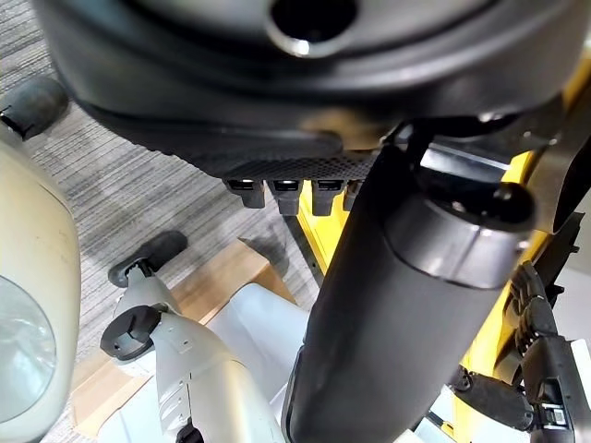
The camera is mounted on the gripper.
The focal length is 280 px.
how far away is pixel (x=111, y=381) from the camera in this shot
Use mm. Use a full sentence.
Answer:
In this image, the depth of pixel (x=111, y=381) is roughly 559 millimetres.
Determine the distance from pixel (x=111, y=381) to pixel (x=319, y=155). Use mm. Use a full sentence.
Answer:
Going straight from pixel (x=111, y=381) to pixel (x=319, y=155) covers 705 millimetres.
Distance from camera to pixel (x=257, y=357) minus distance to pixel (x=404, y=144): what is it? Use mm. Use a full sentence.
Answer:
Pixel (x=257, y=357) is more remote from the camera than pixel (x=404, y=144) by 378 millimetres.
